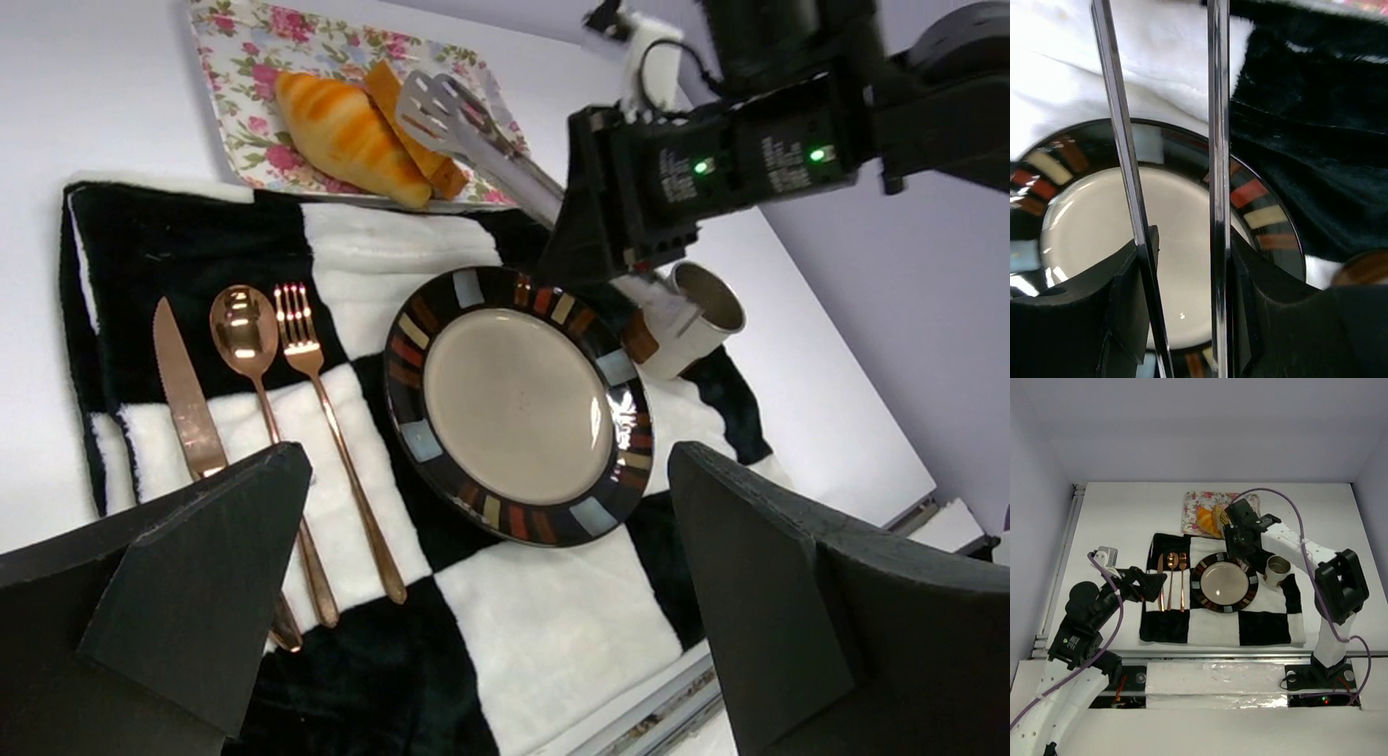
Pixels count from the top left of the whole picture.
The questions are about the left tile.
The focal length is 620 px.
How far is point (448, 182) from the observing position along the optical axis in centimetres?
49.5

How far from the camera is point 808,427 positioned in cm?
64.9

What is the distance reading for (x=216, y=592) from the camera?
4.03 inches

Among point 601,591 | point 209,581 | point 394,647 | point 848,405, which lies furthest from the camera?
point 848,405

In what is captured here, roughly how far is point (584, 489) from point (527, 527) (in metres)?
0.066

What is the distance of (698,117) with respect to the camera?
334 mm

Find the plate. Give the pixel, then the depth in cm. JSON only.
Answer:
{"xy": [472, 291], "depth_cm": 47.0}

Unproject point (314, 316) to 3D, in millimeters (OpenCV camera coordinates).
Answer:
(-130, -46, 410)

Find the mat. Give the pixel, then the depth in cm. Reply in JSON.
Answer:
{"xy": [158, 236], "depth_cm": 37.6}

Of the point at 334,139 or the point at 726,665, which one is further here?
the point at 334,139

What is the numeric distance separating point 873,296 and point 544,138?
1.506ft

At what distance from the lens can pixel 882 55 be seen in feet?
0.867

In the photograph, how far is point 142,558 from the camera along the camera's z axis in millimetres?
82

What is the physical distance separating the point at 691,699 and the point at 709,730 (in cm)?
2.3

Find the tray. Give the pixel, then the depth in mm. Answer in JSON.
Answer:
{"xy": [253, 65], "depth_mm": 505}

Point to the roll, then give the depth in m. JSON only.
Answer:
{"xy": [348, 135], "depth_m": 0.460}

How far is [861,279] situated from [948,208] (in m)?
0.120

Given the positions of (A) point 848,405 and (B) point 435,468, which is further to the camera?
(A) point 848,405

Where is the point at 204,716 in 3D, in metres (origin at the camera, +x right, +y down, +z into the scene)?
(-0.049, 0.053, 0.098)

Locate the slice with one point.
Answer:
(389,93)

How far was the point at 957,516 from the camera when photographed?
70.8 centimetres

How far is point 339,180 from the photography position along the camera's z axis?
1.593ft

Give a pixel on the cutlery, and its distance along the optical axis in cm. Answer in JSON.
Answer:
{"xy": [330, 417], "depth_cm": 38.2}
